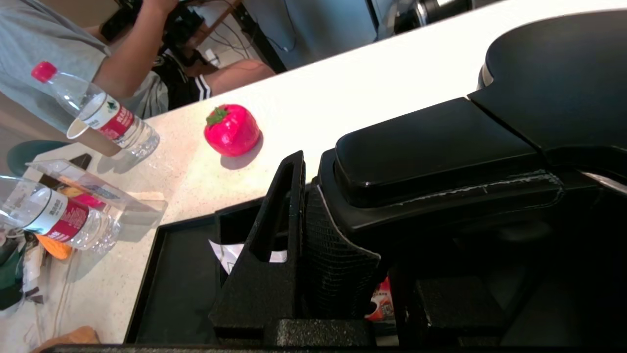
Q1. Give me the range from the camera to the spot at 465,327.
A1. The spot at 465,327 sits 71 mm from the camera.

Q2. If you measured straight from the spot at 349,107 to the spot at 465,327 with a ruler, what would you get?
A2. Straight-line distance, the spot at 349,107 to the spot at 465,327: 386 mm.

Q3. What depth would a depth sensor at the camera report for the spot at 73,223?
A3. The spot at 73,223 lies at roughly 464 mm from the camera.

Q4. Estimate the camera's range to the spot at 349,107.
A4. Relative to the camera, the spot at 349,107 sits at a depth of 433 mm.

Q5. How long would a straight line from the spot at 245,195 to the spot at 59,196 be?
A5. From the spot at 245,195 to the spot at 59,196 it is 274 mm.

